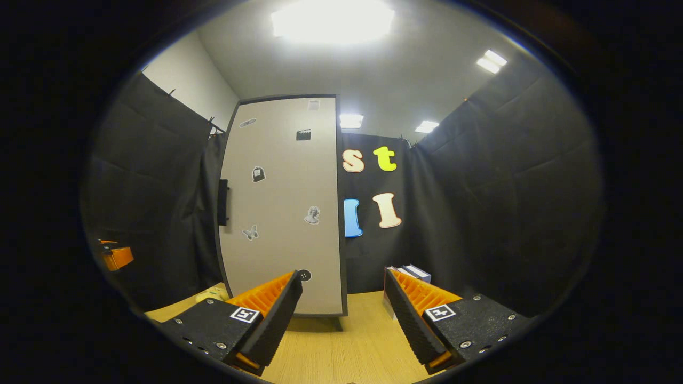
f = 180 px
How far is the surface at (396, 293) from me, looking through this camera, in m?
0.109m

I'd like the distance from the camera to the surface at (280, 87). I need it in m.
1.956m

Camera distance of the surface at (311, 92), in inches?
84.2in

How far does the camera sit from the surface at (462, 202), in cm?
67.2cm

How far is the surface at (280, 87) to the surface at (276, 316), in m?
2.843m

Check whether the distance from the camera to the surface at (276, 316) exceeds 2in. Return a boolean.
true

